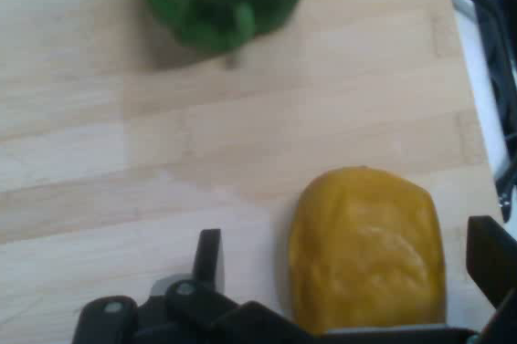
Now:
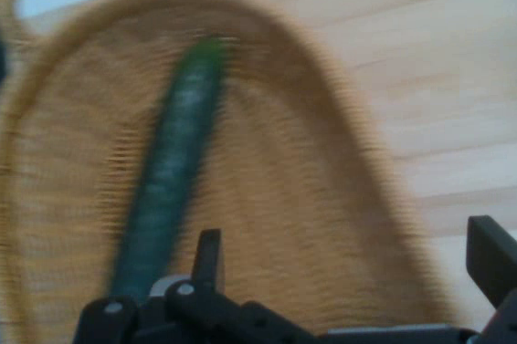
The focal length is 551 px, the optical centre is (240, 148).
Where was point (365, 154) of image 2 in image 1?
out of view
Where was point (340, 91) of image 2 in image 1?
out of view
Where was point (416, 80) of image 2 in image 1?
out of view
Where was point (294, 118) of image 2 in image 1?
out of view
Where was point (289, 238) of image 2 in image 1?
out of view
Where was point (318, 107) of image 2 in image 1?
out of view
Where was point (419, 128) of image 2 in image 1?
out of view
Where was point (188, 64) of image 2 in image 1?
out of view
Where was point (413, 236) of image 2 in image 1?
out of view
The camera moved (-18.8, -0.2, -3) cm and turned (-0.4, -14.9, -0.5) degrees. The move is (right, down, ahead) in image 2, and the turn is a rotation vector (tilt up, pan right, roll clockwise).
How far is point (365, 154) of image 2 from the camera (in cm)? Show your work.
Match in image 1: out of view, so can't triangulate
Estimated depth ≈ 30.7 cm
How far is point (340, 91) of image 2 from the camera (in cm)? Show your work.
Match in image 1: out of view, so can't triangulate
Estimated depth ≈ 31.9 cm
